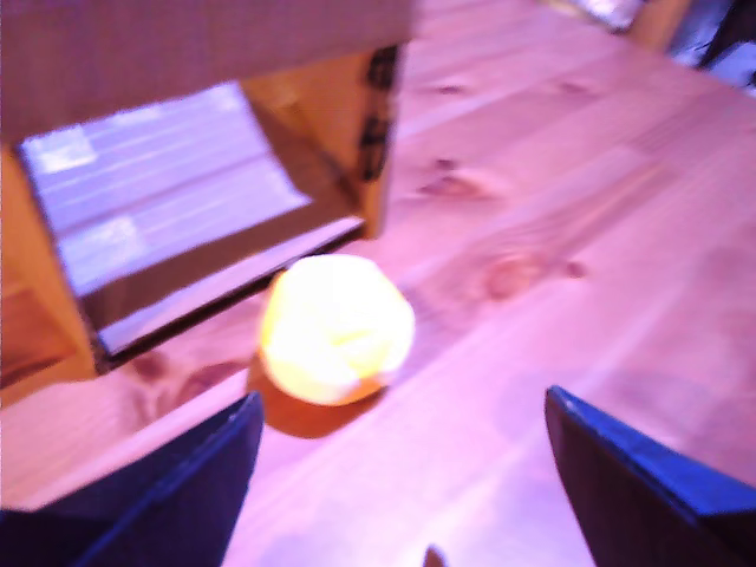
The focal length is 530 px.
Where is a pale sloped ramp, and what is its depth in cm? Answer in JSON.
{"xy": [155, 190], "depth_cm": 26.4}
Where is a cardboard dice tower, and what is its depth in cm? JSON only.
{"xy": [178, 49], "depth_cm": 15.6}
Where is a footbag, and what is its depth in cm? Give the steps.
Position in the image: (337, 330)
Edge pixels: (317, 403), (357, 256)
Size in the image = sqrt((357 - 317)**2 + (403 - 256)**2) = 152 px
Physical size ~ 5.8 cm
Distance = focal length * physical size / size in the image = 530 * 5.8 / 152 = 20.2 cm
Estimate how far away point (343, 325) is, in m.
0.19
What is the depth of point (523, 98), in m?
0.42
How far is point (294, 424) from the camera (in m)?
0.20
